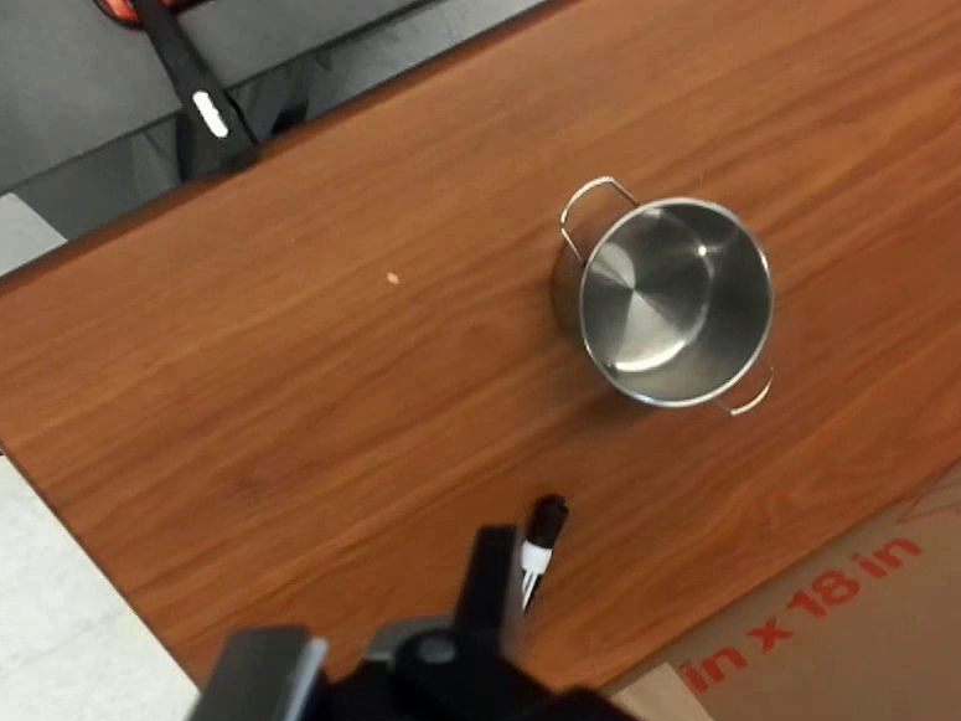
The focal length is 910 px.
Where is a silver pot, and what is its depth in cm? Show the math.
Position in the image: (675, 305)
Opposite edges: (662, 199), (686, 406)
Size in pixels = sqrt((686 - 662)^2 + (406 - 199)^2) = 208 px
True size ≈ 9.8 cm
Distance = focal length * true size / size in pixels = 910 * 9.8 / 208 = 42.9 cm
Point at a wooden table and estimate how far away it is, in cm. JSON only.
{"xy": [315, 371], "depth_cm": 43.1}
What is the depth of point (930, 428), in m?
0.543
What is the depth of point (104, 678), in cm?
117.8
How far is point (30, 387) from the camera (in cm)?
40.0
